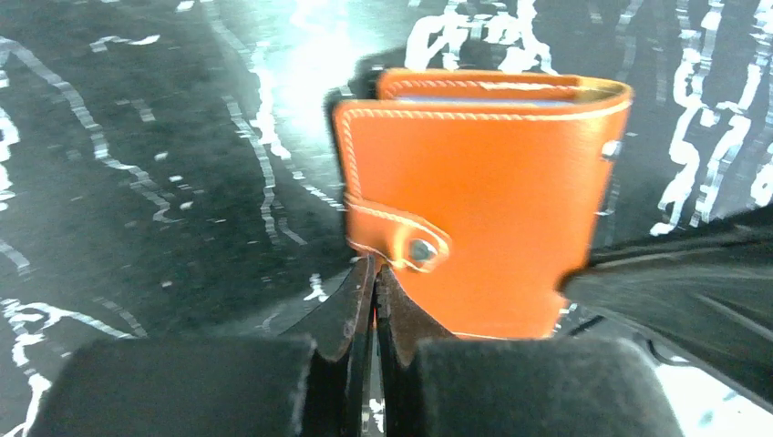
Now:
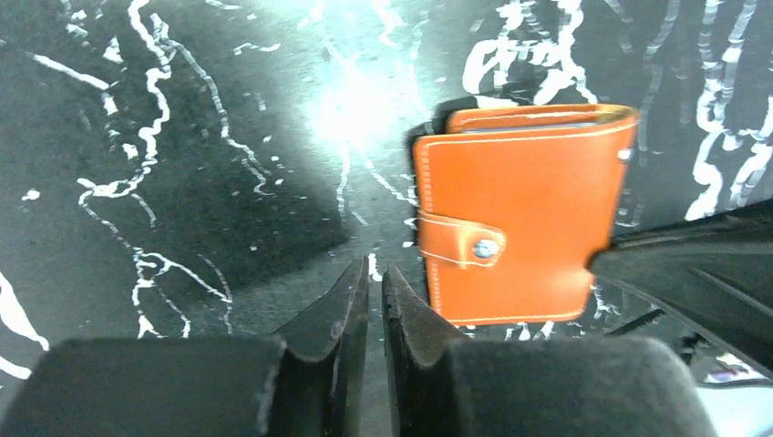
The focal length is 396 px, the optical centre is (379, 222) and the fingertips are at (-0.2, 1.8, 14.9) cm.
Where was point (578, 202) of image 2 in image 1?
[550, 203]
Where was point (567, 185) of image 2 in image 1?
[536, 180]
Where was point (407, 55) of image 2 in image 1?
[333, 41]
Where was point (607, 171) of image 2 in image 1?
[589, 168]
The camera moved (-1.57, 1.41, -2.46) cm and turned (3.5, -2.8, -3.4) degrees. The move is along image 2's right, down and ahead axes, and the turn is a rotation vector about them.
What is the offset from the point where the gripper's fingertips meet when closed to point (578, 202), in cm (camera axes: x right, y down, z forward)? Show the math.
Same point in image 1: (550, 203)
Lens distortion: small
With the camera's turn undone = (550, 203) rotated by (-3.5, 2.8, 3.4) degrees = (574, 238)
Shift in y = 238 - 202 = 36 px
Pixels from centre = 238 - 222 = 16 px
Depth = (focal length * move down - pixels from centre * move ahead) / shift = (396 * 1.41 - 16 * (-2.46)) / 36 = (558.36 - (-39.36)) / 36 = 597.72 / 36 = 16.6 cm
Right of the camera = (x - centre x) * depth / focal length = (578 - 379) * 16.6 / 396 = 8.3 cm
Down from the camera = (y - centre y) * depth / focal length = (202 - 222) * 16.6 / 396 = -0.8 cm
Offset = (right, down, depth) - fingertips = (8.3, -0.8, 16.6) - (-0.2, 1.8, 14.9) = (8.5, -2.6, 1.7) cm
Between the fingers? no
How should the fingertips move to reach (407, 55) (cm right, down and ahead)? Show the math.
Same point in image 1: (333, 41)
Lens distortion: small
With the camera's turn undone = (333, 41) rotated by (-3.5, 2.8, 3.4) degrees = (363, 68)
Shift in x = 363 - 407 = -44 px
Pixels from centre = 363 - 379 = -16 px
Depth = (focal length * move right - pixels from centre * move ahead) / shift = (396 * (-1.57) - (-16) * (-2.46)) / (-44) = (-621.72 - 39.36) / (-44) = -661.08 / (-44) = 15.0 cm
Right of the camera = (x - centre x) * depth / focal length = (407 - 379) * 15.0 / 396 = 1.1 cm
Down from the camera = (y - centre y) * depth / focal length = (55 - 222) * 15.0 / 396 = -6.3 cm
Offset = (right, down, depth) - fingertips = (1.1, -6.3, 15.0) - (-0.2, 1.8, 14.9) = (1.3, -8.1, 0.1) cm
Between the fingers? no
